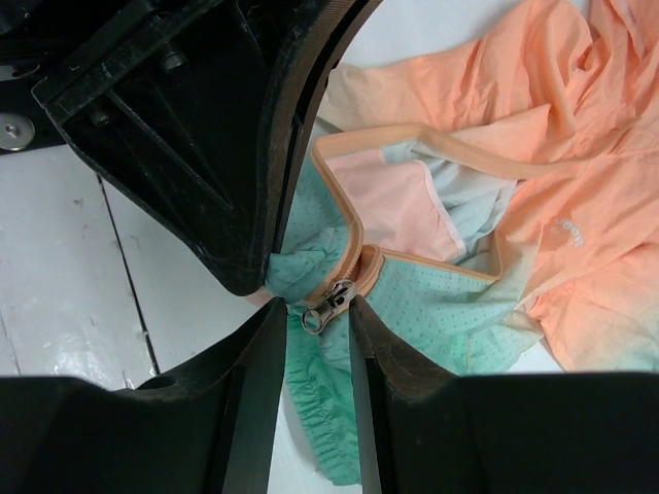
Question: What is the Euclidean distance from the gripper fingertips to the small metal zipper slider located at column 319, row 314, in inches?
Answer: Around 0.3 in.

